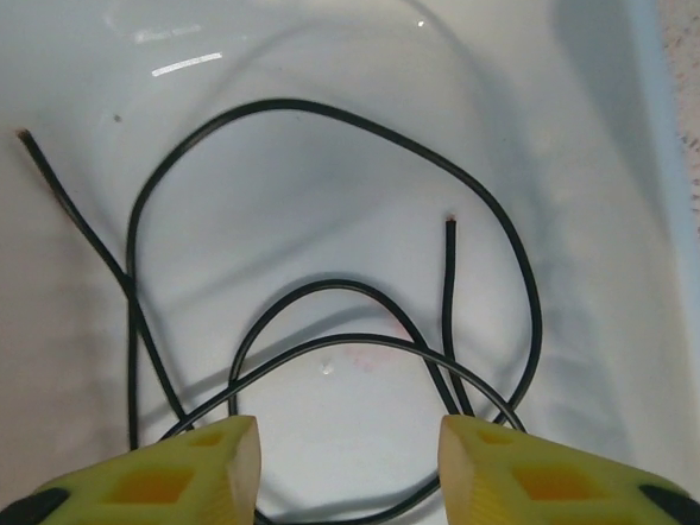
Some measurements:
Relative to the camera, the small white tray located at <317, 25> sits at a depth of 14 cm.
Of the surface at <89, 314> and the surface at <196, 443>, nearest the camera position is the surface at <196, 443>.
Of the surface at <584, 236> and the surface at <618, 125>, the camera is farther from the surface at <584, 236>.
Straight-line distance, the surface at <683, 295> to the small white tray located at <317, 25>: 12 cm.
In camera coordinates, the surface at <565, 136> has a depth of 12 cm.
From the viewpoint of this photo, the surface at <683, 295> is 9 cm away.
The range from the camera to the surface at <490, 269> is 15 cm.
